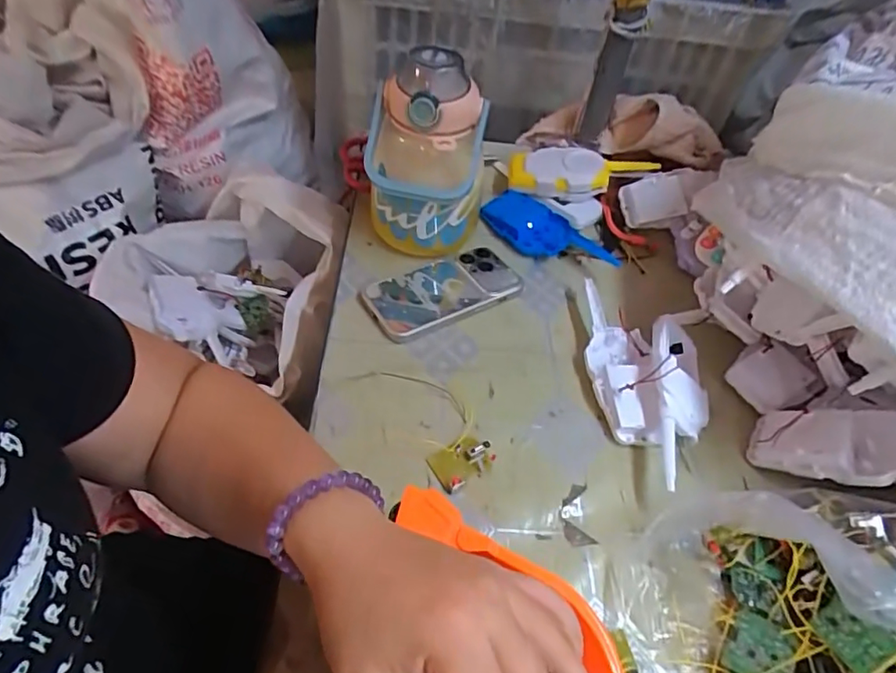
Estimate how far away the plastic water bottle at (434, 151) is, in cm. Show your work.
Edge pixels: (433, 44), (417, 255)
True size ~ 19.9 cm
Size in the image = sqrt((433 - 417)**2 + (255 - 44)**2) = 212 px
Focal length ~ 550 px
Distance from the camera = focal length * true size / size in the image = 550 * 19.9 / 212 = 51.6 cm
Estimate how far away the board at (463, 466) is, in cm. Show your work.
Edge pixels: (435, 478), (490, 441)
True size ~ 4.9 cm
Size in the image = sqrt((490 - 435)**2 + (478 - 441)**2) = 66 px
Distance from the camera = focal length * true size / size in the image = 550 * 4.9 / 66 = 40.8 cm
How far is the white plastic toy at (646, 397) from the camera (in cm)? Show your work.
Edge pixels: (586, 278), (674, 490)
True size ~ 18.9 cm
Size in the image = sqrt((674 - 586)**2 + (490 - 278)**2) = 230 px
Distance from the camera = focal length * true size / size in the image = 550 * 18.9 / 230 = 45.2 cm
